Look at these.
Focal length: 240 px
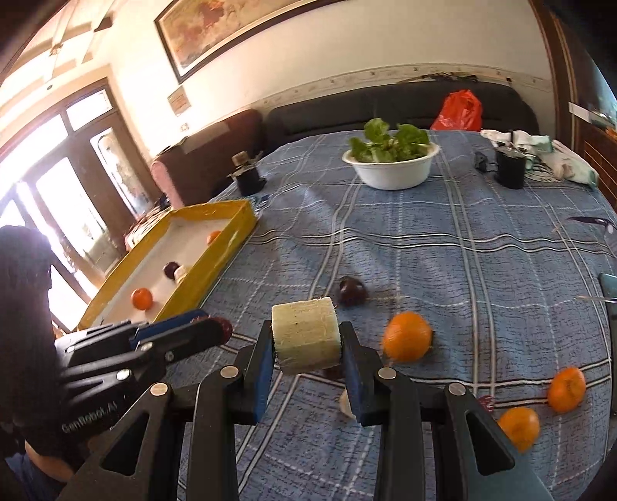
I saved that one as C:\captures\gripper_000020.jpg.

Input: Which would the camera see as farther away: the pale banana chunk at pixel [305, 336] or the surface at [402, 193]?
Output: surface at [402, 193]
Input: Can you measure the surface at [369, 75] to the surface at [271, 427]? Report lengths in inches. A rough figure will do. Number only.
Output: 70
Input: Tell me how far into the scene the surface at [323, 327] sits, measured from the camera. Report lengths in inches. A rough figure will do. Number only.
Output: 4
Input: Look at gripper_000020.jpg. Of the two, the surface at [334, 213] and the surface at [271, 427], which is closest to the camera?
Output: surface at [271, 427]
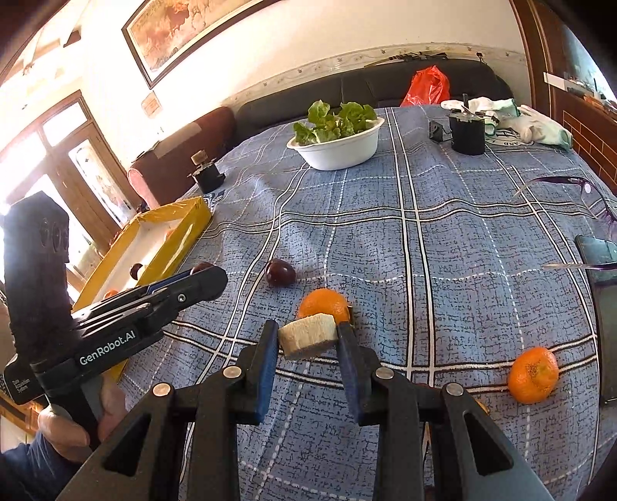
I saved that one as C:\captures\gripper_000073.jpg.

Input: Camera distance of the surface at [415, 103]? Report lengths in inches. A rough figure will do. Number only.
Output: 30
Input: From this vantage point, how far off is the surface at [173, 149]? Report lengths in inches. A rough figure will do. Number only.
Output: 47
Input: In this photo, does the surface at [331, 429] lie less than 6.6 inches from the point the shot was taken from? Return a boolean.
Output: True
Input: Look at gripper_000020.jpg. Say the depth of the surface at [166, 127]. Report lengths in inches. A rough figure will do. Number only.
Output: 82
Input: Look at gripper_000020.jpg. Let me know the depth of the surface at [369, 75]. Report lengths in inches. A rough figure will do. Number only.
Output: 45
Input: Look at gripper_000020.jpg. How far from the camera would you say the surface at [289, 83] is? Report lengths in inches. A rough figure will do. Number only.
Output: 55
